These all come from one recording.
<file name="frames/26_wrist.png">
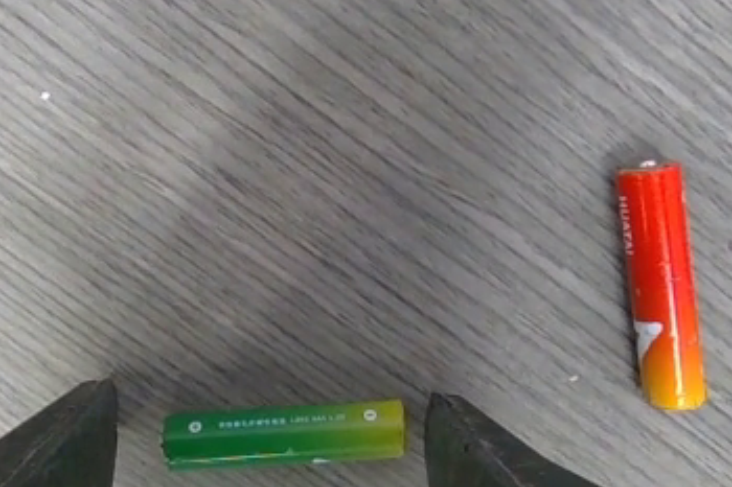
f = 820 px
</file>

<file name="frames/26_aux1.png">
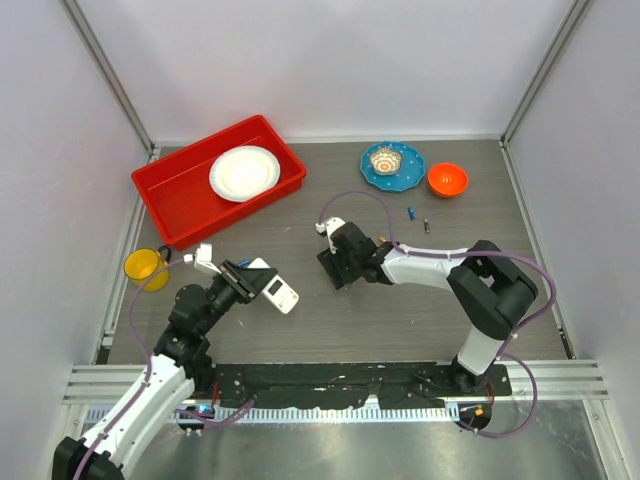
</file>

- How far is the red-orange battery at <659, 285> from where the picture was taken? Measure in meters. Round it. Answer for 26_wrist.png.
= 0.14
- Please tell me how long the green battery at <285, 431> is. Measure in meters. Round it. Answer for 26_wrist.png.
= 0.04
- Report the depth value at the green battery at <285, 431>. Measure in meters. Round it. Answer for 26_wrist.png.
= 0.15
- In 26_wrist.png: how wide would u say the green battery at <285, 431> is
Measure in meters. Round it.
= 0.01
